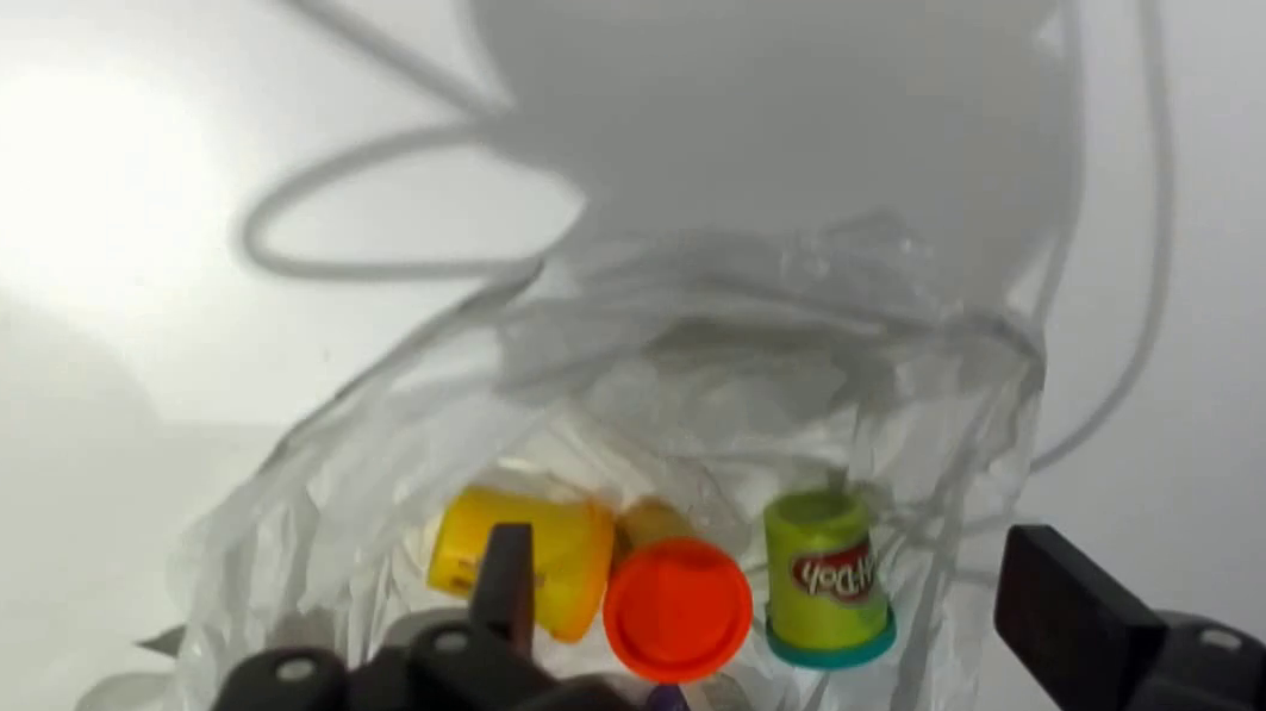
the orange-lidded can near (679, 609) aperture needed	5 centimeters
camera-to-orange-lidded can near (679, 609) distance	29 centimeters
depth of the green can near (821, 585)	32 centimeters
